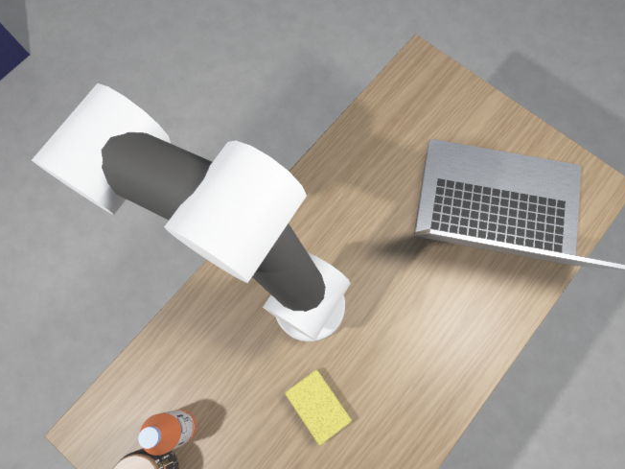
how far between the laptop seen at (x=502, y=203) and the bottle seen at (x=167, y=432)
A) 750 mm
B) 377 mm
A)
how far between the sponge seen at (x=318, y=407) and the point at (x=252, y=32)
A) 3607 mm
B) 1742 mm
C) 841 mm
B)
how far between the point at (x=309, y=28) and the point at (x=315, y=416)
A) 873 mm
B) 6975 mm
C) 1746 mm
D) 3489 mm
C)
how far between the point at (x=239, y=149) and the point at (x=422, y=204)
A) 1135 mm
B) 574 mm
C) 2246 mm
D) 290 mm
B)
